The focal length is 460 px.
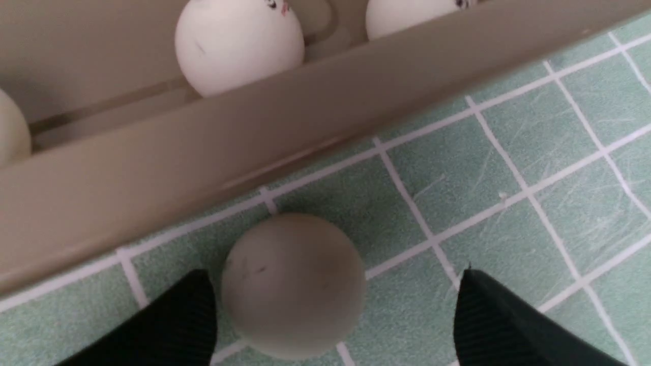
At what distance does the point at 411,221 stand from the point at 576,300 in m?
0.071

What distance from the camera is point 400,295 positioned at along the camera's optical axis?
0.159 meters

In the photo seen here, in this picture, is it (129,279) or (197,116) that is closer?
(197,116)

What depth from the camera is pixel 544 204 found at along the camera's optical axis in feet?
0.615

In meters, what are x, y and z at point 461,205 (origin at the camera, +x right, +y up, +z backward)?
(0.051, -0.006, -0.177)

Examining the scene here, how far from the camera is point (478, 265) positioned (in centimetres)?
17.0

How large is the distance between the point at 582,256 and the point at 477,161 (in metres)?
0.056

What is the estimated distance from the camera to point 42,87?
149 millimetres

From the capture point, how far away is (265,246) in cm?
12.2

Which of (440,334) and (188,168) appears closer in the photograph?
(188,168)

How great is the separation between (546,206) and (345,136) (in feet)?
0.479

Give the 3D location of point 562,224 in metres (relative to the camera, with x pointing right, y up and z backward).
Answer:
(0.095, -0.015, -0.186)

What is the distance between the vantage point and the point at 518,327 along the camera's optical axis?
0.284ft

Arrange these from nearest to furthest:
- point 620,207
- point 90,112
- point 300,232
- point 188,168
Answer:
point 188,168
point 300,232
point 90,112
point 620,207

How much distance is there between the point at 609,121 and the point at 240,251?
7.25 inches

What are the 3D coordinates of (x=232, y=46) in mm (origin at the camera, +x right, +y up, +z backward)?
(-28, 42, -135)

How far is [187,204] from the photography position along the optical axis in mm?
61

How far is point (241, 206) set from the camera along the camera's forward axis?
155 millimetres

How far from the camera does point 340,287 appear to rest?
4.79 inches

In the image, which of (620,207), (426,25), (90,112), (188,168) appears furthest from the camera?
(620,207)

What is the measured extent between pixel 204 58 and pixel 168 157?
8.5 centimetres

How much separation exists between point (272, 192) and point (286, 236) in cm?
3.8
